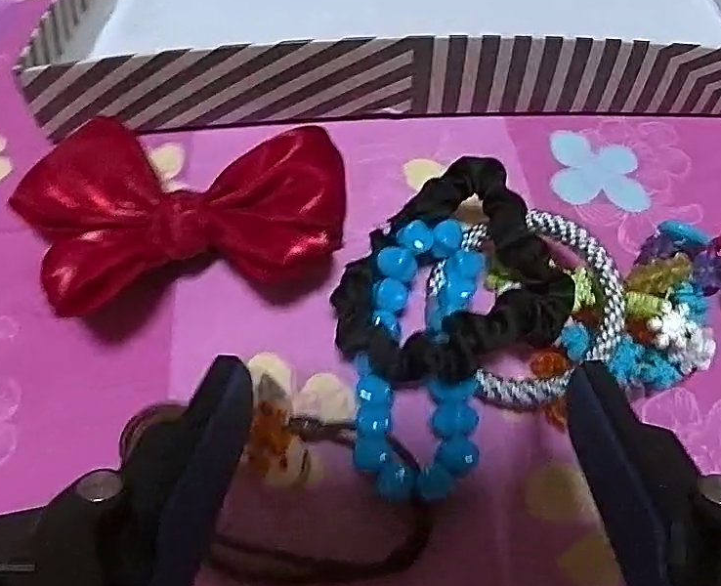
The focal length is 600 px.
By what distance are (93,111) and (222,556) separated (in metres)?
0.158

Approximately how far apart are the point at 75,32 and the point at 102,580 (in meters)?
0.235

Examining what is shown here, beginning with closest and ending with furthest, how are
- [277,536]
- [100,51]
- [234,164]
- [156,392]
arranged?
[277,536] → [156,392] → [234,164] → [100,51]

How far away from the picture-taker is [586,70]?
190 mm

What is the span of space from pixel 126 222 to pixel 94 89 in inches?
2.42

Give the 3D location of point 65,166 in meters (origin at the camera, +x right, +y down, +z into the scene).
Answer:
(-0.095, -0.038, 0.174)

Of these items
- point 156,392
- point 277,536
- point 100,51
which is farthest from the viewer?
point 100,51

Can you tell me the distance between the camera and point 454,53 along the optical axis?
0.600 feet

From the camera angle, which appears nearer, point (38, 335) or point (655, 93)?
point (38, 335)

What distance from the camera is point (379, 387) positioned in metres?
0.152

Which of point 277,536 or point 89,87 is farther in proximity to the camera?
point 89,87

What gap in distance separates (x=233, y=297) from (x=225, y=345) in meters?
0.016

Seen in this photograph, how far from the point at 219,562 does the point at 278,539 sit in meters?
0.016

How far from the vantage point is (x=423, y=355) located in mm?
141

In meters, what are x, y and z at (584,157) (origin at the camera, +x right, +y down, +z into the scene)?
(0.080, -0.048, 0.201)

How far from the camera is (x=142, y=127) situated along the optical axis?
209 mm

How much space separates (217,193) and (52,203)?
54 mm

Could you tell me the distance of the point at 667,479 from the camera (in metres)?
0.077

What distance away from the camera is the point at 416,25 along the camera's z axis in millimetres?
240

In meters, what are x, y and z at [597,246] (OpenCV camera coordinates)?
(0.064, -0.012, 0.155)

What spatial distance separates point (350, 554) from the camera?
138mm

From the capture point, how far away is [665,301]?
15.1cm

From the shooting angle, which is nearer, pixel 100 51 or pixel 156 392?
pixel 156 392
